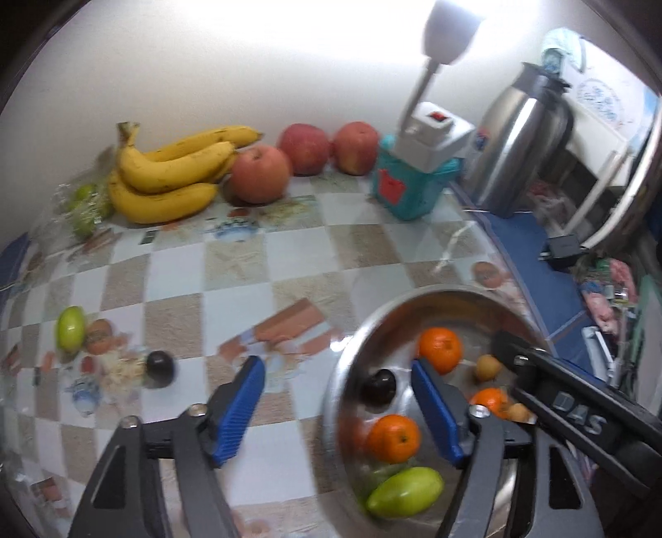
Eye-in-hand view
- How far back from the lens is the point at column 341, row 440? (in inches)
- About 5.7 in.
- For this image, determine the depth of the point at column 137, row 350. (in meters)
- About 0.176 m.
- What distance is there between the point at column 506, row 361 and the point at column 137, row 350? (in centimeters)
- About 28.5 cm.
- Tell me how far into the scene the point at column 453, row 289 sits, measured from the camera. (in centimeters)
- About 21.1 cm.
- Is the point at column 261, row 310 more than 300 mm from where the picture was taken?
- No.
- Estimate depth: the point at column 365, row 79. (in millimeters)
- About 294 mm.
